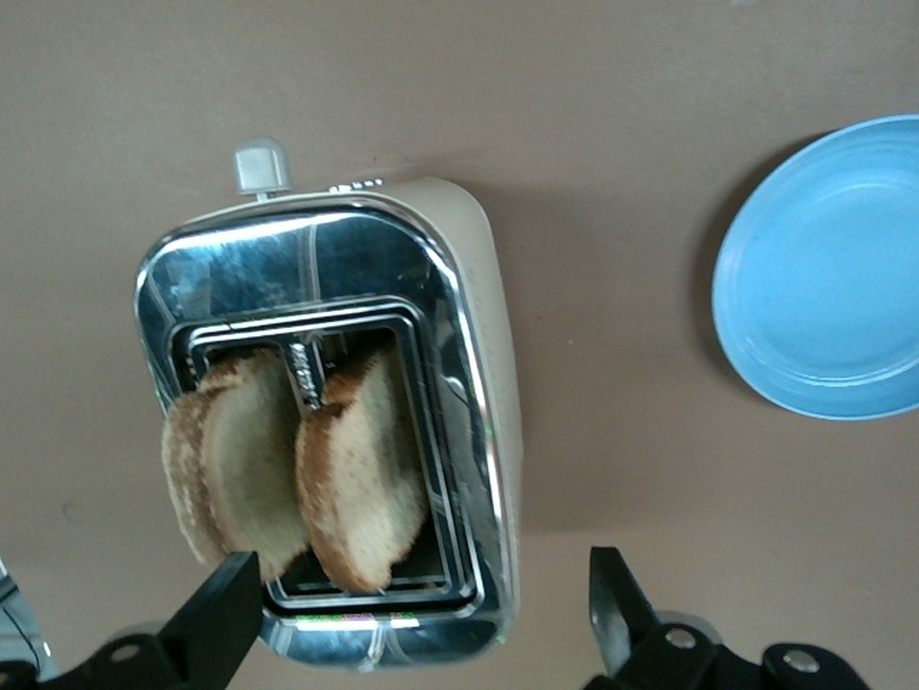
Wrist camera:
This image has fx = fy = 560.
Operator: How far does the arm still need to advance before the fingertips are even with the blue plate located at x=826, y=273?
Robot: 21.7 cm.
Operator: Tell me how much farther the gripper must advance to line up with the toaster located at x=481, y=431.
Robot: 8.7 cm.
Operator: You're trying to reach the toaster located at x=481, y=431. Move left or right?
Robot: Right.
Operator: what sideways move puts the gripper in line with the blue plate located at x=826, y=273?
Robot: 25.4 cm right.
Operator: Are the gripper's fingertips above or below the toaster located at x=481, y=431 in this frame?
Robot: Below.
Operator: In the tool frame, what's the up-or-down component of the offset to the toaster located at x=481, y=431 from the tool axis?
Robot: 1.9 cm up.
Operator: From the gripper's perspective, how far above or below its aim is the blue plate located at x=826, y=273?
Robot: 9.6 cm up.
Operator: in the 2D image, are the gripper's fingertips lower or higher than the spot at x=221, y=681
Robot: Higher.
